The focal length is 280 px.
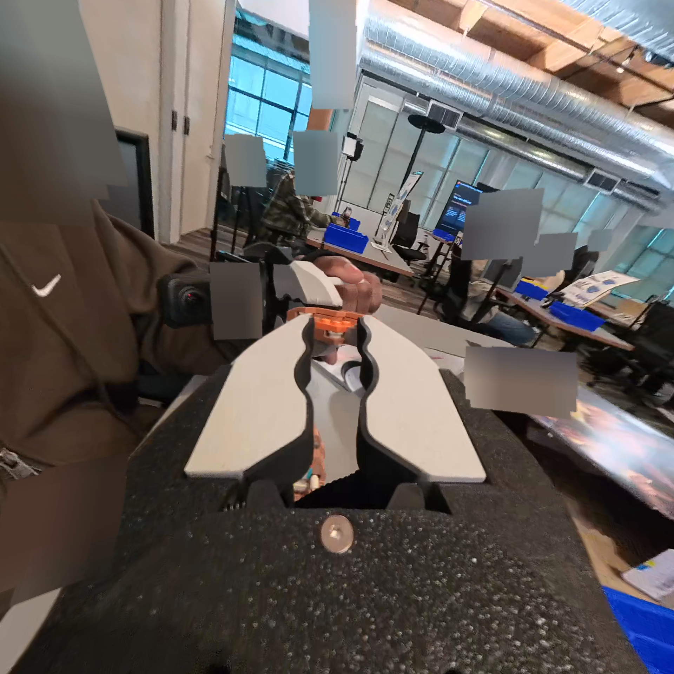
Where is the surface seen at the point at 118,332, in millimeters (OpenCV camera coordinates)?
(-243, -4, 315)

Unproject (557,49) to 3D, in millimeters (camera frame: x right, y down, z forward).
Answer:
(2677, -3486, 3431)

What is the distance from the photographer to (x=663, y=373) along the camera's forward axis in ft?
9.343

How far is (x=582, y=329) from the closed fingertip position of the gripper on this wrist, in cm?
268.2

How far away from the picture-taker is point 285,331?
11.2 centimetres

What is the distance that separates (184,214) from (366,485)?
3.853 meters

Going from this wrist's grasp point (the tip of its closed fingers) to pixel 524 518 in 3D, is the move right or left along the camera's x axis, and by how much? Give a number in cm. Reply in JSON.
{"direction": "right", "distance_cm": 3.8}

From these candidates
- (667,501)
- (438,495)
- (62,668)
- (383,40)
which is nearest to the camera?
(62,668)

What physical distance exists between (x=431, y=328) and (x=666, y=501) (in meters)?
0.528

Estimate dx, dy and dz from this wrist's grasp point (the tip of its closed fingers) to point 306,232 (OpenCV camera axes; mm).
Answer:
(-229, -791, 2022)

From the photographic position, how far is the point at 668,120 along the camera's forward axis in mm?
3899

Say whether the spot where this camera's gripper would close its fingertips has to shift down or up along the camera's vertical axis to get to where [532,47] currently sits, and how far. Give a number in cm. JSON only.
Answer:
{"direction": "up", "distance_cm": 381.8}

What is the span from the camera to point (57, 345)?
0.795ft

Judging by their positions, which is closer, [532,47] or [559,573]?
[559,573]

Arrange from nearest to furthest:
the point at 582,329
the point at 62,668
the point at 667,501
the point at 62,668 < the point at 667,501 < the point at 582,329

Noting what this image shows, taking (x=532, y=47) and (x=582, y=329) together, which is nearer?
(x=582, y=329)

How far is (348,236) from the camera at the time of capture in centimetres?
187.1

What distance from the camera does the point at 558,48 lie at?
3428mm

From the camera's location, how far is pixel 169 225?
114.46 inches

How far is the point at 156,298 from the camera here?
0.366 m

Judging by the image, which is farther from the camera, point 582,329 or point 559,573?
point 582,329

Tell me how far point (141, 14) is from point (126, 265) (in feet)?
9.886

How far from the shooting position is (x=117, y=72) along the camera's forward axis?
6.401 feet

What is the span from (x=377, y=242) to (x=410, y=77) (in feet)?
11.397

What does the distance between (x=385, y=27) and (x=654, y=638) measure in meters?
5.146

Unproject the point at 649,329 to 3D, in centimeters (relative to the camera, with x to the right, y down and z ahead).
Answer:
(334.6, -8.1, 303.0)

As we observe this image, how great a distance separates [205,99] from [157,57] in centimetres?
93.6
